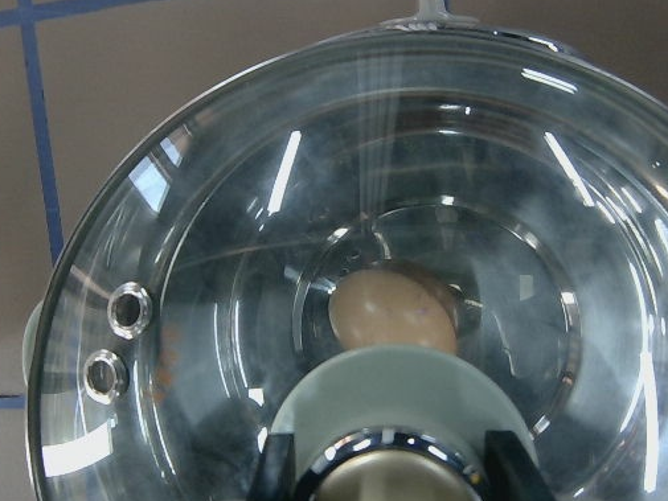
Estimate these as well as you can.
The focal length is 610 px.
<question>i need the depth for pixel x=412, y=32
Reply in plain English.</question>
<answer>Pixel x=412, y=32 lies at roughly 0.195 meters from the camera.</answer>
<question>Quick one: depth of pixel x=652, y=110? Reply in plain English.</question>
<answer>The distance from the camera to pixel x=652, y=110 is 0.178 meters.</answer>
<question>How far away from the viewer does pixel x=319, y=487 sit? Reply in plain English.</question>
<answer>The depth of pixel x=319, y=487 is 0.139 meters.</answer>
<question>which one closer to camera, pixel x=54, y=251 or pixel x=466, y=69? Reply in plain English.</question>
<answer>Of pixel x=54, y=251 and pixel x=466, y=69, the lower depth value goes to pixel x=466, y=69.</answer>
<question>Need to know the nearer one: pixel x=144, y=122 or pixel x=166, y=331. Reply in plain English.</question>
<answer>Measured from the camera, the closer of pixel x=144, y=122 and pixel x=166, y=331 is pixel x=166, y=331.</answer>
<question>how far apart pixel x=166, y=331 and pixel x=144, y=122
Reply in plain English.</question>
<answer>The 3D distance between pixel x=166, y=331 and pixel x=144, y=122 comes to 0.154 meters.</answer>
